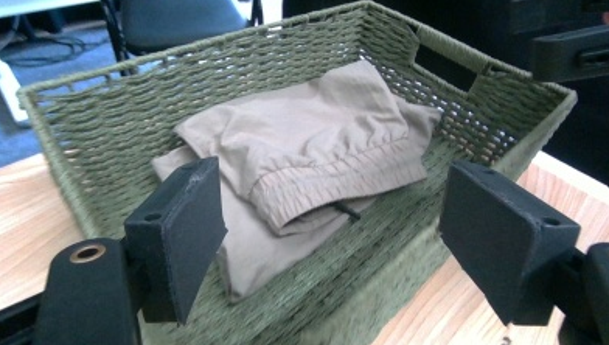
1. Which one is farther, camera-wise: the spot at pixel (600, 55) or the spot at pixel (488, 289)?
The spot at pixel (600, 55)
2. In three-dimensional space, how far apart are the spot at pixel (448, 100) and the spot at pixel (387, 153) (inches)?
Roughly 4.8 inches
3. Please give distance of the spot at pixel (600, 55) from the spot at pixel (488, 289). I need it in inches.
Roughly 6.1 inches
